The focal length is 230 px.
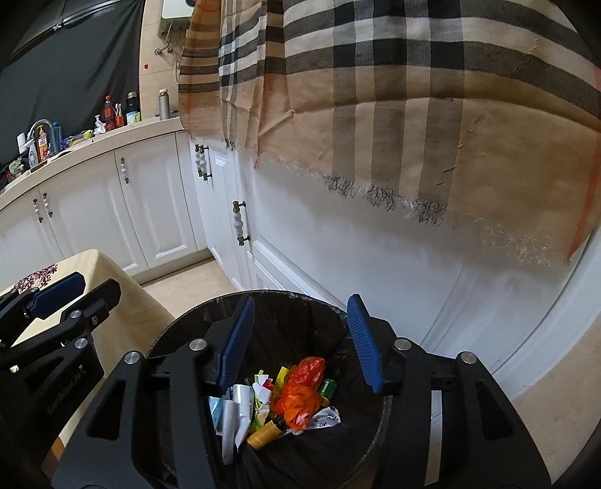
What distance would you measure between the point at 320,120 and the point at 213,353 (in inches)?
7.52

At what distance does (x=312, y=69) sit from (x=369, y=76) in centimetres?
6.2

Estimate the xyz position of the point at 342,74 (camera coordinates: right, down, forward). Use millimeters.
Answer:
(31, -131, 145)

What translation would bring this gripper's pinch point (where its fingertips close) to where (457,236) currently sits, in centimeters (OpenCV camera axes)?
(13.5, -4.2, 4.1)

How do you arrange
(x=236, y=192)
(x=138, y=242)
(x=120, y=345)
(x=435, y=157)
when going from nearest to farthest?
(x=435, y=157) < (x=120, y=345) < (x=236, y=192) < (x=138, y=242)

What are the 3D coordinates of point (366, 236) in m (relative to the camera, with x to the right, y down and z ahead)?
(0.075, -0.008, 0.263)

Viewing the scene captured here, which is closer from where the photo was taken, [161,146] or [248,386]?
[248,386]

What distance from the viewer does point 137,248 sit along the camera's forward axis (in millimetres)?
956

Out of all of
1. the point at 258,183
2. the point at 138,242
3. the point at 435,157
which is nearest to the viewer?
the point at 435,157

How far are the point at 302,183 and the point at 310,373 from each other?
267 millimetres

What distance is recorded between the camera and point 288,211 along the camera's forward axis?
1.263ft

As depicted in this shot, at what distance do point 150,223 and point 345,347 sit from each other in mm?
1069

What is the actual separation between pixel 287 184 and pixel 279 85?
17.1cm

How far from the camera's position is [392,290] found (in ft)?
0.835

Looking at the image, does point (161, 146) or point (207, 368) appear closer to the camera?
point (207, 368)

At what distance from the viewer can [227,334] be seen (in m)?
0.082

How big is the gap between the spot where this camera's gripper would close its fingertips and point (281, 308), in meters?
0.195

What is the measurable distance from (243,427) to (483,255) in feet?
1.087

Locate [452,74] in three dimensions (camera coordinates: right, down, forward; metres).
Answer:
(0.091, -0.102, 0.090)

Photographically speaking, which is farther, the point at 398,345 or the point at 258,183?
the point at 258,183

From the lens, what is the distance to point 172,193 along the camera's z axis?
3.143 feet

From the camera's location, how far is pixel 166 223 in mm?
1009

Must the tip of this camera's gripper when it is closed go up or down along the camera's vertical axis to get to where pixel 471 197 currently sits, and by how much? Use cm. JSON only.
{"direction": "up", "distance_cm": 6.6}

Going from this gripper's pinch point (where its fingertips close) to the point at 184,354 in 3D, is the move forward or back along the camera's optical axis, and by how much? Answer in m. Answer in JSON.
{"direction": "back", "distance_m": 0.062}

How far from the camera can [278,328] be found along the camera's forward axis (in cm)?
32.2

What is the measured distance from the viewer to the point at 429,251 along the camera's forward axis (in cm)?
19.9

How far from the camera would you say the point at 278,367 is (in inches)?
12.47
